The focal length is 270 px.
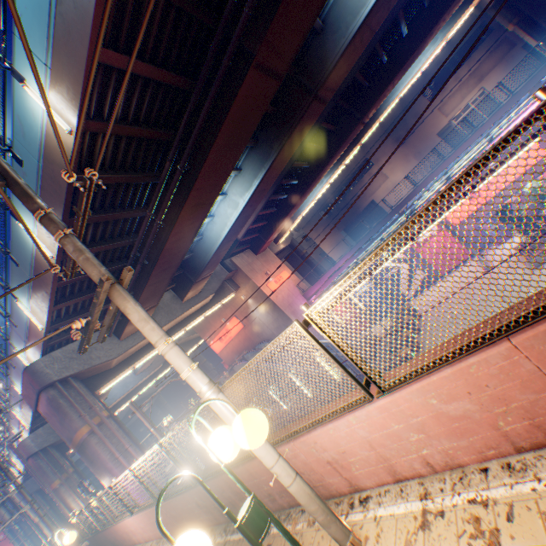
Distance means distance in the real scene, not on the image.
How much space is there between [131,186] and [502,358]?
1139 cm

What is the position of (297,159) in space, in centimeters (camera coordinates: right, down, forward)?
(200, -932, 2250)

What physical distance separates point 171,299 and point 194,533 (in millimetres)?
20660

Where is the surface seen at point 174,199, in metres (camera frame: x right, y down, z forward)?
(-3.94, -2.95, 10.93)

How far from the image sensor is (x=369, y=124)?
84.8 feet

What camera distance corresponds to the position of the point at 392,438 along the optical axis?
10.0 feet

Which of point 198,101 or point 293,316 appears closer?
point 198,101

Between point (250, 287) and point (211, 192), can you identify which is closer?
point (211, 192)

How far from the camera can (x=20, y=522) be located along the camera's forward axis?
4894 centimetres

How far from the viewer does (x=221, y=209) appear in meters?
16.7

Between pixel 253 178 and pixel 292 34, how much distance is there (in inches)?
288

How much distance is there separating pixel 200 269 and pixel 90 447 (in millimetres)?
11413

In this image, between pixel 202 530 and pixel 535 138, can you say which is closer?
pixel 202 530

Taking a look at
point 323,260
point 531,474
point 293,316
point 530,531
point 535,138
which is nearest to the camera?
point 530,531

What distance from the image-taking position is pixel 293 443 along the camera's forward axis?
3.88 metres

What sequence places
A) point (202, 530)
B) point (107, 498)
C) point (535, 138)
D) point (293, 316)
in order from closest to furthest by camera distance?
point (202, 530), point (535, 138), point (107, 498), point (293, 316)

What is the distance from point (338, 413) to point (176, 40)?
964cm

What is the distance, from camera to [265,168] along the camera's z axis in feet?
47.5

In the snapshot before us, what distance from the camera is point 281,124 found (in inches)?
524

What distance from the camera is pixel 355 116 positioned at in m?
21.5

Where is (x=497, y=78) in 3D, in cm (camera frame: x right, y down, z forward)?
(2645, -2284, 3212)

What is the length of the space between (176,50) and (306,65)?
672 centimetres

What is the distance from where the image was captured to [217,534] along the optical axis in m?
5.78
